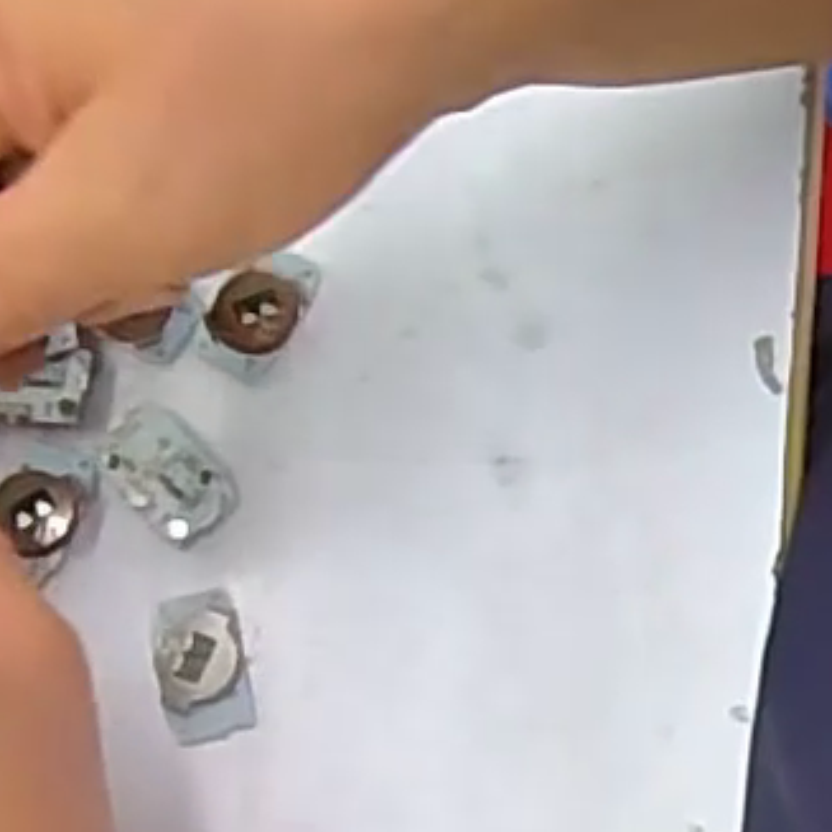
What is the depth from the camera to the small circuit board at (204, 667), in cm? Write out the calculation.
Edges: (185, 595), (216, 741)
Actual size across the view ≈ 3.0 cm
Apparent size = √((216 - 185)² + (741 - 595)²) = 149 px
Focal length ≈ 1570 px
Depth = focal length · actual size / apparent size = 1570 · 3.0 / 149 = 31.6 cm
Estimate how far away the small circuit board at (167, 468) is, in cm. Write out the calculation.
Edges: (114, 424), (223, 525)
Actual size across the view ≈ 3.1 cm
Apparent size = √((223 - 114)² + (525 - 424)²) = 149 px
Depth = focal length · actual size / apparent size = 1570 · 3.1 / 149 = 32.7 cm
